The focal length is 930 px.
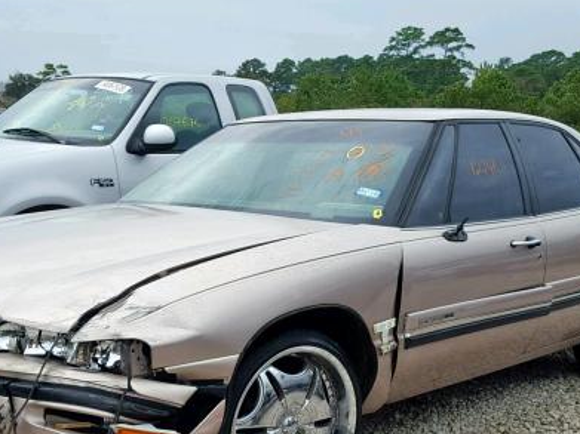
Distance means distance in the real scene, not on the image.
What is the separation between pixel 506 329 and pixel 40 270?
7.09 ft

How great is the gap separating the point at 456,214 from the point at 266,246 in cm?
111

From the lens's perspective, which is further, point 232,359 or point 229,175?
point 229,175

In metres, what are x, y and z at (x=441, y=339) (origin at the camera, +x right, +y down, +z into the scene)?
(0.62, 0.50, 3.83)

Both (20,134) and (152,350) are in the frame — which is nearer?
(152,350)

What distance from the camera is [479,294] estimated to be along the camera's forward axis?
4.03 metres

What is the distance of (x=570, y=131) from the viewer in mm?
5447

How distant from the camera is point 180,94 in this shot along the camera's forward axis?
704cm

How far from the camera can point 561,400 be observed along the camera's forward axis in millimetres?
4925

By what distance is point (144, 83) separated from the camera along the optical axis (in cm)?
689

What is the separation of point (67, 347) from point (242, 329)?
0.55m

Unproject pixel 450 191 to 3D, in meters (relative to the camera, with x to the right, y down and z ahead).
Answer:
(0.70, -0.11, 4.14)

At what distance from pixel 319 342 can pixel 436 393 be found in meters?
1.85

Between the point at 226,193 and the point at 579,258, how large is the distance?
185cm

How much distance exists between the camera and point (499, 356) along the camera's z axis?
169 inches

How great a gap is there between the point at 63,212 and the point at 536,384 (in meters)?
2.77

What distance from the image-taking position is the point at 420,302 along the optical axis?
12.2ft

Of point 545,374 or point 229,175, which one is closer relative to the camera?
point 229,175

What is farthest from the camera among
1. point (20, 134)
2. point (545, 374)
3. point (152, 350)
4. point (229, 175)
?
point (20, 134)

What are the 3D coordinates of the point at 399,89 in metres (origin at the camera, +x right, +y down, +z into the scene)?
(5.32, -6.19, 46.15)

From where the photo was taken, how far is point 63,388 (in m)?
2.64

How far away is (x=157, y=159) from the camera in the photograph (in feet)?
21.7

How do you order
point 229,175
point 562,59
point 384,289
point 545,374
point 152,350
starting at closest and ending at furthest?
point 152,350 < point 384,289 < point 229,175 < point 545,374 < point 562,59
